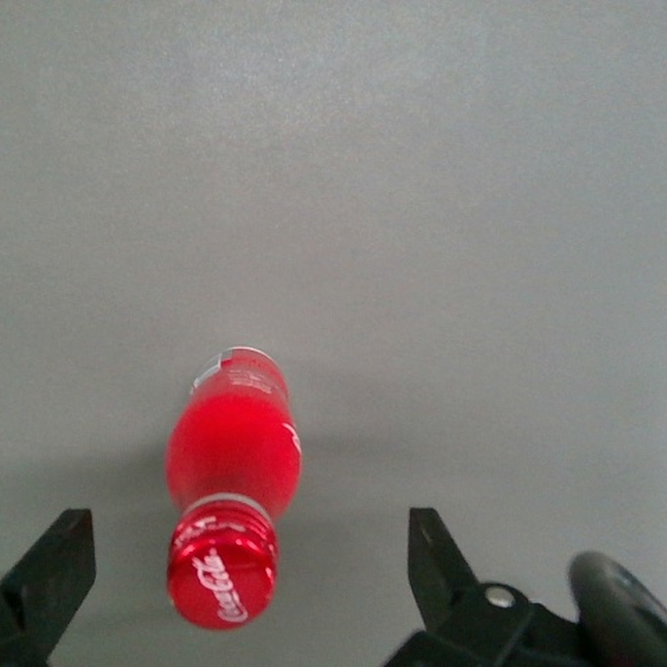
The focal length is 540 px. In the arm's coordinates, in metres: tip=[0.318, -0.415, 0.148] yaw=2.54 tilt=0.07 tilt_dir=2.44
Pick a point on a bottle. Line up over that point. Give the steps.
Bottle: at (234, 448)
Where the gripper would land: (245, 518)
Gap right in the image ≈ -0.004 m
Gap up in the image ≈ 0.013 m
Image right, in the arm's axes = (cos(yaw), sin(yaw)) = (cos(2.54), sin(2.54)) = (-0.824, 0.566)
Image up, in the arm's axes = (-sin(yaw), cos(yaw)) = (-0.566, -0.824)
Move = gap right × image right + gap up × image up = -0.004 × (-0.824, 0.566) + 0.013 × (-0.566, -0.824) = (-0.004, -0.013) m
Goal = tip + move = (0.318, -0.415) + (-0.004, -0.013) = (0.314, -0.428) m
Distance to move = √((-0.004)² + (-0.013)²) = 0.014 m
Lined up already (within 0.02 m)? 0.014 < 0.02, so yes
